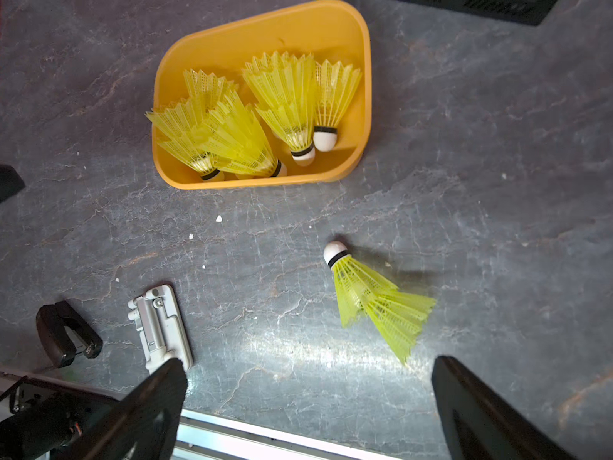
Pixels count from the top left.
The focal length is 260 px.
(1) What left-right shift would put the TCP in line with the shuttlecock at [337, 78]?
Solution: About 2.6 centimetres right.
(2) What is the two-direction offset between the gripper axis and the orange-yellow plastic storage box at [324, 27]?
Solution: Needs 1.5 centimetres right and 13.9 centimetres up to point at the orange-yellow plastic storage box at [324, 27].
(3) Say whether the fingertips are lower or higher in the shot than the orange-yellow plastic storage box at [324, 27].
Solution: In the shot, the fingertips appear lower than the orange-yellow plastic storage box at [324, 27].
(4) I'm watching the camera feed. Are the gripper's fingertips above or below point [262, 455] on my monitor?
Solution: In the image, the gripper's fingertips are above point [262, 455].
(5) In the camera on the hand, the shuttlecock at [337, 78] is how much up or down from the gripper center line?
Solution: I'd say 9.5 centimetres up.
